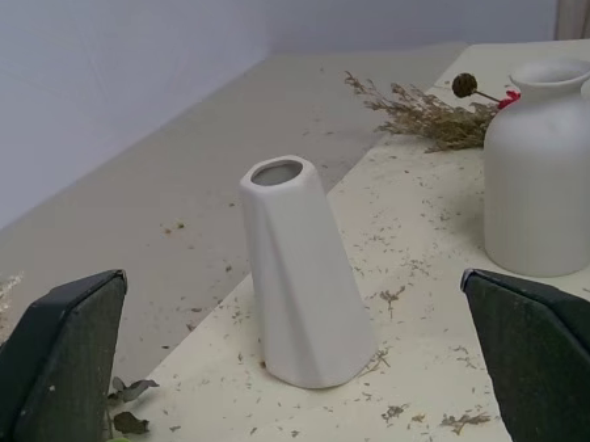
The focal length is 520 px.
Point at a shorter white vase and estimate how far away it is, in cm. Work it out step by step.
Position in the image: (317, 337)
Edges: (272, 160), (329, 386)
Apparent size = √((329 - 272)² + (386 - 160)²) = 233 px
Real size ≈ 14.1 cm
Depth = focal length · real size / apparent size = 520 · 14.1 / 233 = 31.5 cm
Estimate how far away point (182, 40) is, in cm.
83.4
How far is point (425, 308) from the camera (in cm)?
36.4
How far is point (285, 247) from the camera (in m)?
0.276
